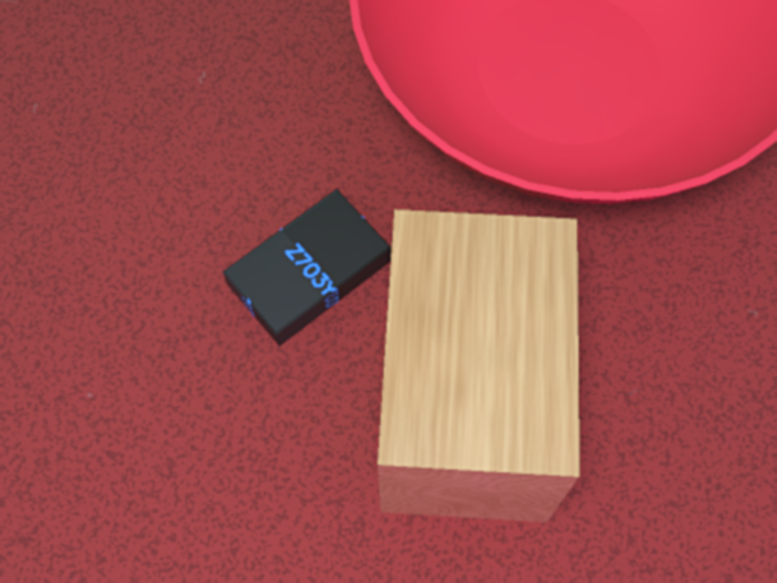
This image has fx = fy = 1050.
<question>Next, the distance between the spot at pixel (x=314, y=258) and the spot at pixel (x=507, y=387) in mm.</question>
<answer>115 mm</answer>
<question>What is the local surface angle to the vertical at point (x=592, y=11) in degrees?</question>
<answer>90°</answer>
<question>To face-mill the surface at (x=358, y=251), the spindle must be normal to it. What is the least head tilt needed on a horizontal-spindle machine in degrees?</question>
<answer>90°</answer>
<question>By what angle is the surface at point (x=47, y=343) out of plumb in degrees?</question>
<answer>90°</answer>
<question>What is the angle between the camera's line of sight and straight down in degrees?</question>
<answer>23°</answer>
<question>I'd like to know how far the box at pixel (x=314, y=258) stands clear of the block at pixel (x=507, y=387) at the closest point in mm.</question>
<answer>12 mm</answer>
